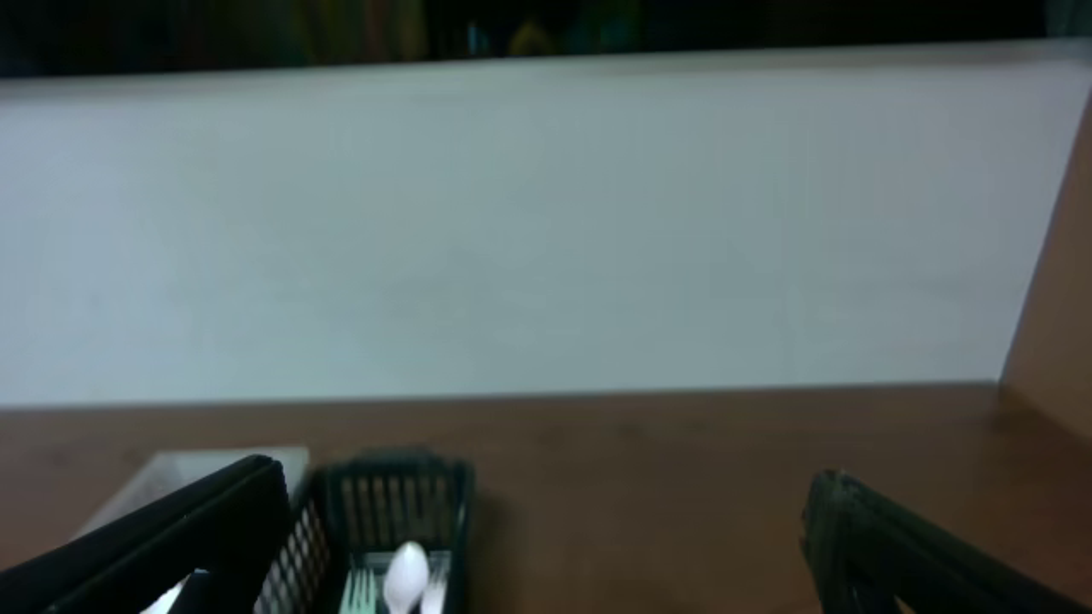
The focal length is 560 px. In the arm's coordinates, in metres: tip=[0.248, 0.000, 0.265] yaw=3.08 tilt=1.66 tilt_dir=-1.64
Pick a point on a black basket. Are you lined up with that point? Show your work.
Black basket: pixel (388, 500)
Where the gripper would land if lowered straight down: below the picture
Offset right in the picture: about -0.134 m
Offset up in the picture: about 0.262 m
Picture right, in the arm's axes = (cos(yaw), sin(yaw)) = (cos(3.08), sin(3.08)) = (-0.998, 0.062)
Picture up, in the arm's axes = (-sin(yaw), cos(yaw)) = (-0.062, -0.998)
Move = offset right * picture right + offset up * picture up = -0.134 * (-0.998, 0.062) + 0.262 * (-0.062, -0.998) = (0.117, -0.270) m
Target = tip + move = (0.248, 0.000) + (0.117, -0.270) = (0.365, -0.270) m
Distance to move = sqrt(0.117^2 + (-0.270)^2) = 0.294 m
Lined up (within 0.02 m)? 0.294 >= 0.02, so no
